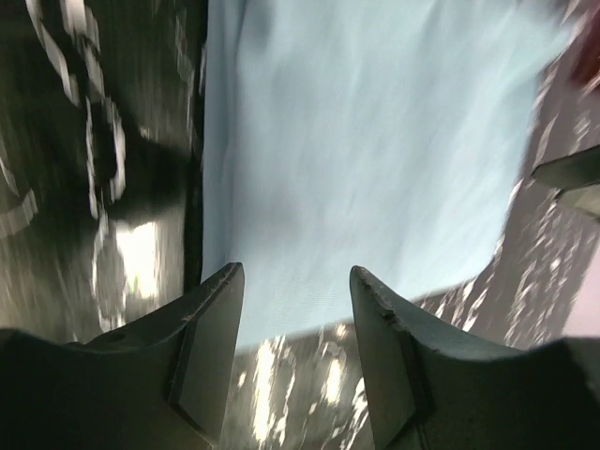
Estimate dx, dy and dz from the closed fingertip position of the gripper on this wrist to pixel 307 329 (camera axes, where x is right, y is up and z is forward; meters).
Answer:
(0.005, -0.038, 0.056)

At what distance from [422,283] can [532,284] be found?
0.343 metres

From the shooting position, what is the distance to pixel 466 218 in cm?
27.7

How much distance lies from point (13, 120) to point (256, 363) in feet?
0.613

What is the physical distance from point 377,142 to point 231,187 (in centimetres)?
8.4

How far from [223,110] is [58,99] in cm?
6.4

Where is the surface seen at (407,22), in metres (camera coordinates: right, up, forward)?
(0.057, 0.111, 0.195)

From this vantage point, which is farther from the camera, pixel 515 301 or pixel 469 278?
pixel 515 301

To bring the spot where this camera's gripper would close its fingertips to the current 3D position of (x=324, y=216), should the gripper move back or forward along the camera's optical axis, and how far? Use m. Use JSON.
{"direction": "forward", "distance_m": 0.041}

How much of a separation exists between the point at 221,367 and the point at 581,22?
441 millimetres

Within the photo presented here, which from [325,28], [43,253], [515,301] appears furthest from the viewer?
[515,301]

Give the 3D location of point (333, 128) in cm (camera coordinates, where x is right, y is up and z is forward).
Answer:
(1.6, 5.0, 18.4)

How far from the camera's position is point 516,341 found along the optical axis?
55.7 centimetres

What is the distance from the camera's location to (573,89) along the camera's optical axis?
381 mm

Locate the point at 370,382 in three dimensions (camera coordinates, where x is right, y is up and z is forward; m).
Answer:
(0.022, -0.048, 0.114)

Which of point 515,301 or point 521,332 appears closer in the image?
point 515,301

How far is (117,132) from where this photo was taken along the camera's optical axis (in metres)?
0.150

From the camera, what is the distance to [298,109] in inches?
6.90

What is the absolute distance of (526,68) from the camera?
0.267 metres

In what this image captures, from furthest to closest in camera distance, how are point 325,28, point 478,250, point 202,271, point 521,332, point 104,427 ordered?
point 521,332 → point 478,250 → point 202,271 → point 325,28 → point 104,427

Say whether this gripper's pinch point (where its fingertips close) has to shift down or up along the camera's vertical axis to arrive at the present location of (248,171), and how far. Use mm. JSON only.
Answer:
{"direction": "up", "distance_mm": 46}

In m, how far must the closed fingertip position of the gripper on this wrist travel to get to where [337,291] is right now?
0.069

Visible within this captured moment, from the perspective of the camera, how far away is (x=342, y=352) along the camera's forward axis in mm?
297

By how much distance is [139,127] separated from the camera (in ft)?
0.506

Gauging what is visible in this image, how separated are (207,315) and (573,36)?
0.428m

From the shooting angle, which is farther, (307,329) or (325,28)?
(307,329)

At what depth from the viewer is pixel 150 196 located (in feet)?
0.548
